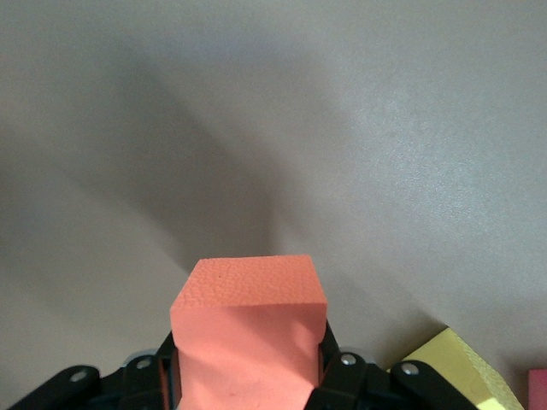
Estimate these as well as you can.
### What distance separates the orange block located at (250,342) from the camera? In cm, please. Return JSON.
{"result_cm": 12.9}

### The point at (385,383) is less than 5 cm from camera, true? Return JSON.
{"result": false}

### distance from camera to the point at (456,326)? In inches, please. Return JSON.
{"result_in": 9.4}

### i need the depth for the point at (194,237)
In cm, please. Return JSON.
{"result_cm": 23.7}

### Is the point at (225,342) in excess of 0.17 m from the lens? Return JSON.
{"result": false}

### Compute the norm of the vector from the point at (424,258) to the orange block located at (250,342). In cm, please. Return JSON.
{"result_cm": 14.7}

